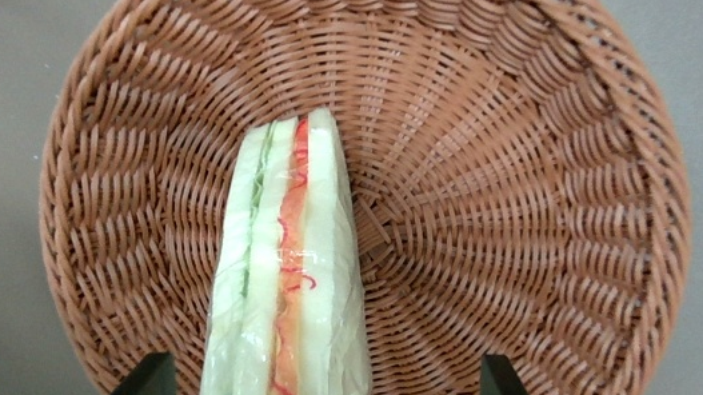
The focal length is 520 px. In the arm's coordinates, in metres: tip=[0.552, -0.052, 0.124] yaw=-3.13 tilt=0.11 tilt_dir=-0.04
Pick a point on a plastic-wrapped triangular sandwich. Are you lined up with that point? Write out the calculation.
Plastic-wrapped triangular sandwich: pixel (284, 310)
Spot straight below the gripper: (350, 312)
Error right in the picture ≈ -0.023 m
Error up in the picture ≈ 0.007 m
Picture right, in the arm's axes = (cos(yaw), sin(yaw)) = (cos(-3.13), sin(-3.13)) = (-1.000, -0.012)
Picture up, in the arm's axes = (-sin(yaw), cos(yaw)) = (0.012, -1.000)
Move = error right × picture right + error up × picture up = -0.023 × (-1.000, -0.012) + 0.007 × (0.012, -1.000) = (0.023, -0.007) m
Goal = tip + move = (0.552, -0.052) + (0.023, -0.007) = (0.575, -0.059) m
Distance to move = √(0.023² + (-0.007)²) = 0.024 m
Lined up (within 0.02 m)? 0.024 ≥ 0.02, so no
